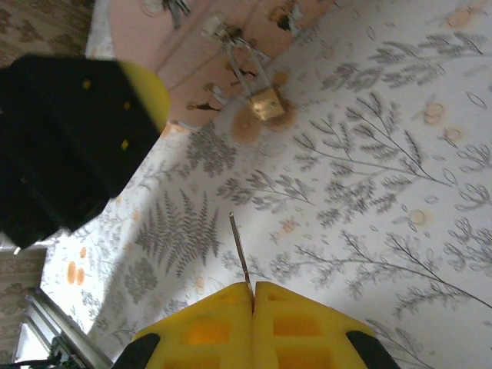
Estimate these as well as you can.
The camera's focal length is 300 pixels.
Q: I'm aiming for the fern-print cloth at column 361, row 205: left or right from here?
A: Should be right.
Q: I'm aiming for the small brass-gold padlock at column 265, row 103: left or right from here?
A: Should be right.
Q: Approach-axis distance from fingertips to the small brass-gold padlock at column 265, row 103, please.
A: 7.7 inches in the pointing direction.
Q: how far till the fingertips are even with the fern-print cloth
A: 4.6 inches or so.
Q: How far vertically does the small brass-gold padlock at column 265, row 103 sit from the gripper's forward line, in the gripper's own frame?
A: It's 1.0 inches up.
